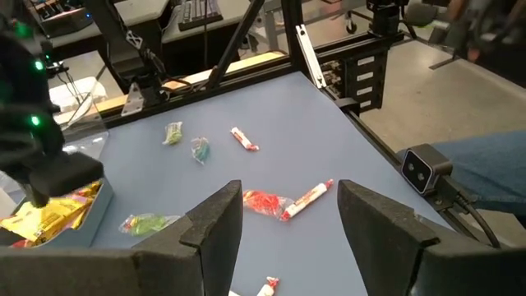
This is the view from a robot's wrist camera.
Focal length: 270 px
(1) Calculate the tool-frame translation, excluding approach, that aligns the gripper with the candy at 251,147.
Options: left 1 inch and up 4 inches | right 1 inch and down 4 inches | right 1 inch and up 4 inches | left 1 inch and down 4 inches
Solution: left 1 inch and down 4 inches
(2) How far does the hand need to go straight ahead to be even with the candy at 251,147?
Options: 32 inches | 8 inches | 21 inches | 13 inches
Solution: 13 inches
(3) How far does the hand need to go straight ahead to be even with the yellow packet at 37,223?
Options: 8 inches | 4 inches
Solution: 8 inches
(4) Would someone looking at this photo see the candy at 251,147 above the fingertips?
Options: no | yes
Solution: yes
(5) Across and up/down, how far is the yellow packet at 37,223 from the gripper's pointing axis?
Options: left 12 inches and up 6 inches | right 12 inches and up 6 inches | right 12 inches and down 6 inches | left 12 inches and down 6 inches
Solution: left 12 inches and down 6 inches
